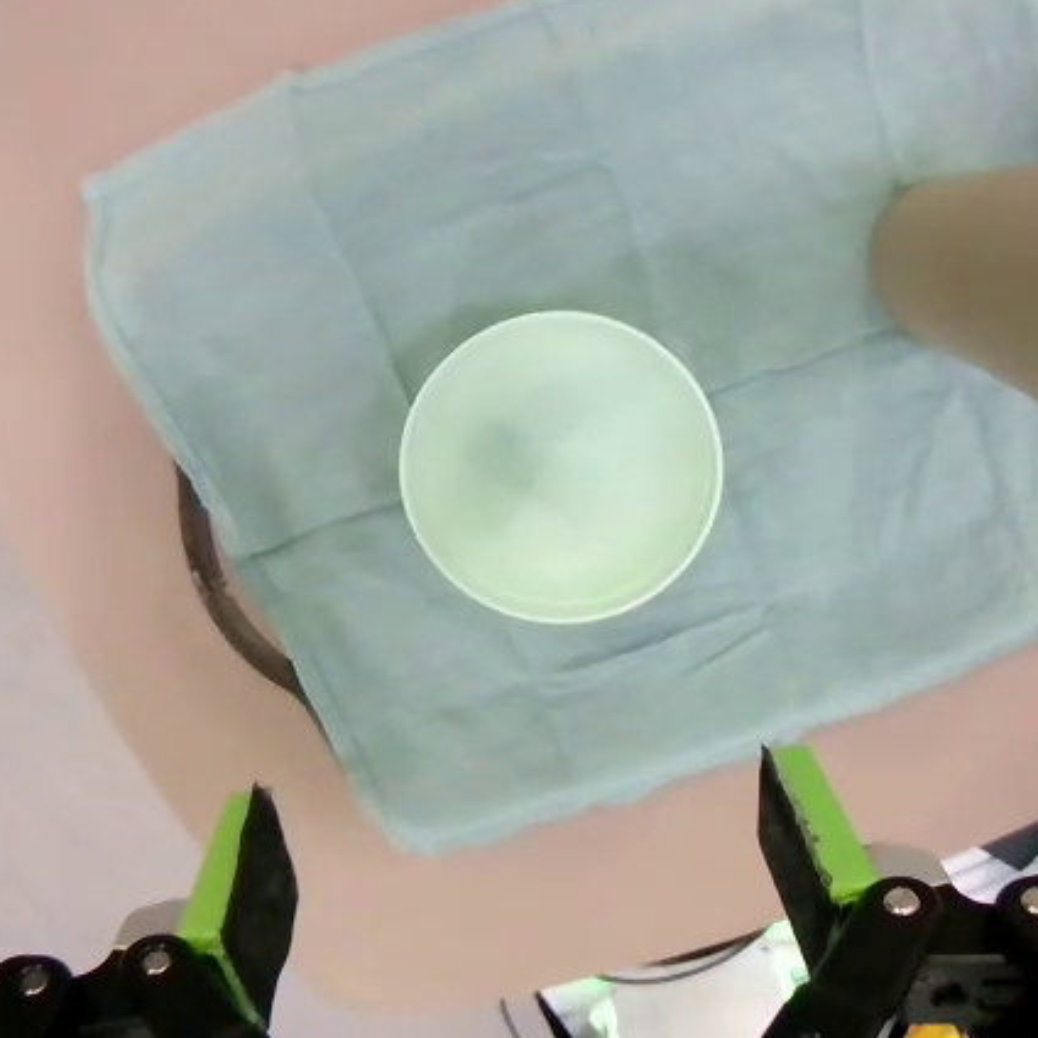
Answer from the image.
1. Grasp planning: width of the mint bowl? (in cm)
around 11.7 cm
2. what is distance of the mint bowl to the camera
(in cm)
around 35.7 cm
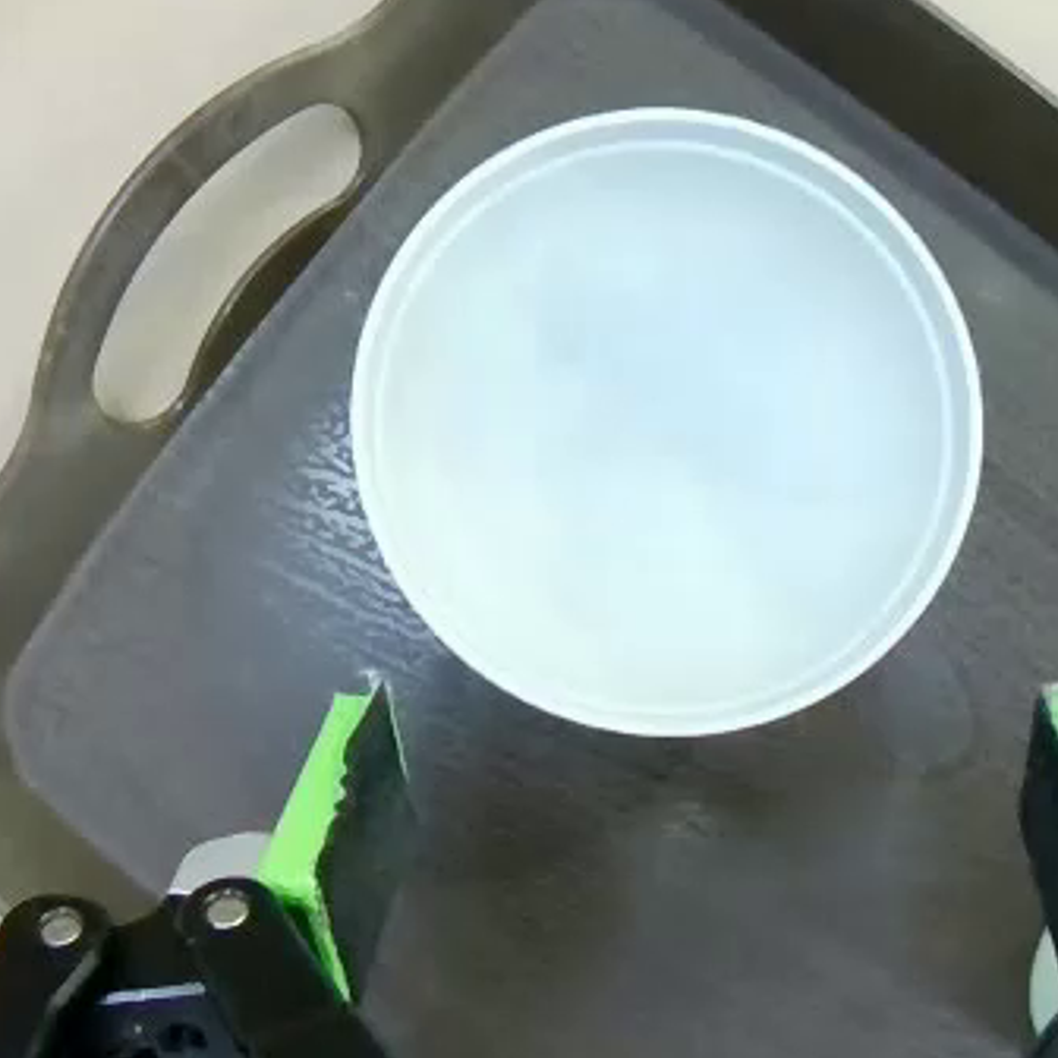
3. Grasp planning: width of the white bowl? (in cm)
around 11.4 cm
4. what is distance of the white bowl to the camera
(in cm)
around 24.5 cm
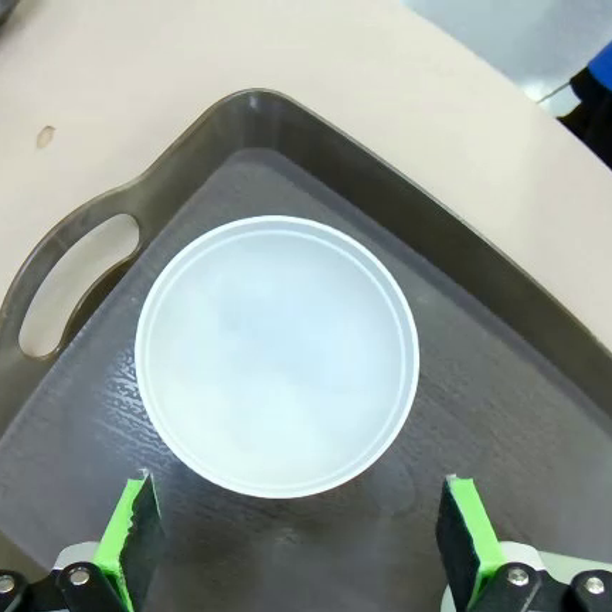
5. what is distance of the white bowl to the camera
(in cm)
around 24.5 cm
